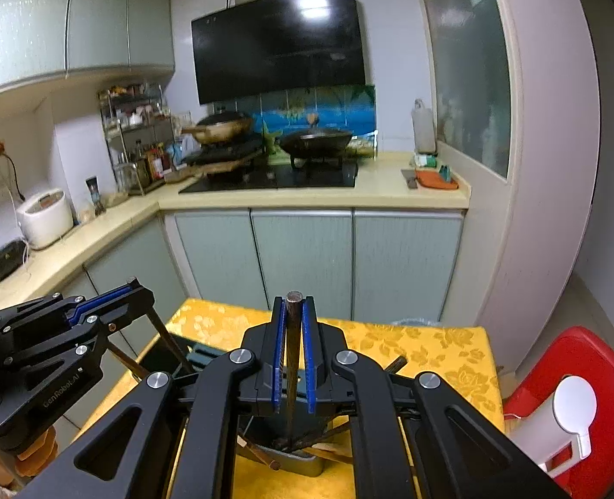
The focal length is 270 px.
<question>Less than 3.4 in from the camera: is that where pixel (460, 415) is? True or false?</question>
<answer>true</answer>
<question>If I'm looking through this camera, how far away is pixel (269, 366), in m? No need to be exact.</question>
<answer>0.07 m</answer>
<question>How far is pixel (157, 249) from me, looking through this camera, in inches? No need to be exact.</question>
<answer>40 in</answer>
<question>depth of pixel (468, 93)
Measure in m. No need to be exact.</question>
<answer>0.64 m</answer>
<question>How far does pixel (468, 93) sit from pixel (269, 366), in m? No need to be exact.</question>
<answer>0.95 m</answer>
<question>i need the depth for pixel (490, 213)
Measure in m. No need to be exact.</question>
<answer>0.58 m</answer>
